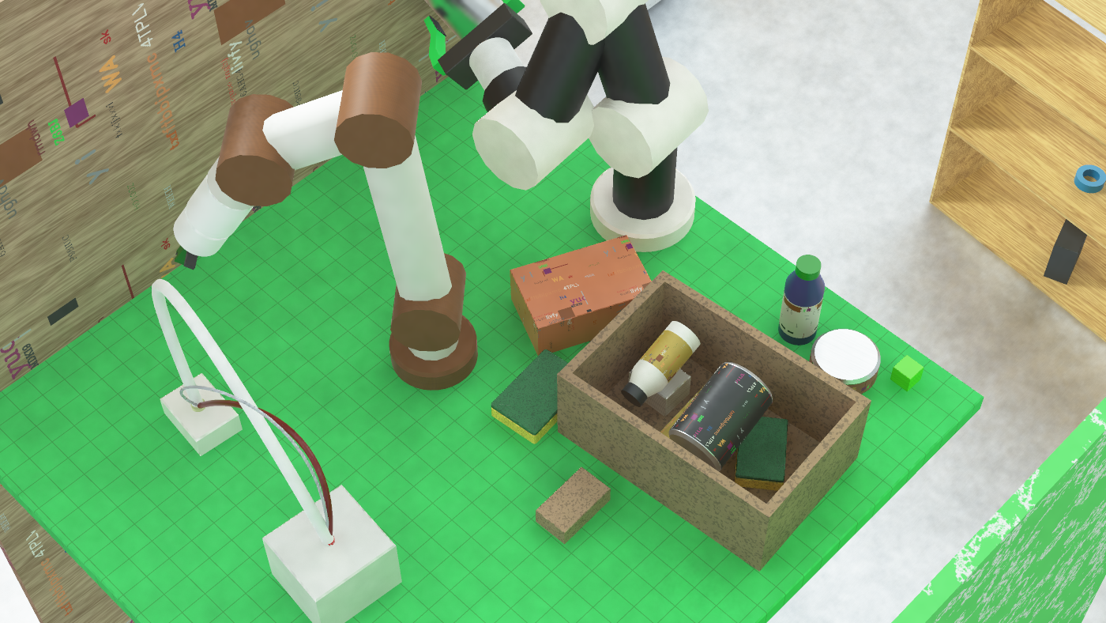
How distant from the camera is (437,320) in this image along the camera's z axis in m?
2.017

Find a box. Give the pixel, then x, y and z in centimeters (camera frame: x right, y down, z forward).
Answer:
[573, 505], at (2.3, 22.4, 198.7)

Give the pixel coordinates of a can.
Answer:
[722,414]

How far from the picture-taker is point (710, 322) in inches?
81.00

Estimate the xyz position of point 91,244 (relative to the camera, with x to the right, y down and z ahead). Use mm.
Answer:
(-562, -81, 2092)

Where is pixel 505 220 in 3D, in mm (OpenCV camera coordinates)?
(-64, -121, 2287)

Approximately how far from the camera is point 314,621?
6.276 ft

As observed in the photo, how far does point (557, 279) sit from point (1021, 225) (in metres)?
1.662

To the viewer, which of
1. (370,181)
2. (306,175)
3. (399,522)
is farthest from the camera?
(306,175)

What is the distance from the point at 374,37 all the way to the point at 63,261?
19.91 inches

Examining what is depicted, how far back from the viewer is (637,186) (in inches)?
86.23

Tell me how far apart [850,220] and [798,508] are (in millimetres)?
1660

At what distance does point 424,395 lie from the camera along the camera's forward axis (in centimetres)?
211.5

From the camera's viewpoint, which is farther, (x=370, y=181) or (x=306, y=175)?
(x=306, y=175)

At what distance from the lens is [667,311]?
2.109 m

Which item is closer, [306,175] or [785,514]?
[785,514]

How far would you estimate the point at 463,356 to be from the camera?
210.8 centimetres

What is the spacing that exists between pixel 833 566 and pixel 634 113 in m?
1.246

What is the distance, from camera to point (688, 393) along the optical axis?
2105 millimetres
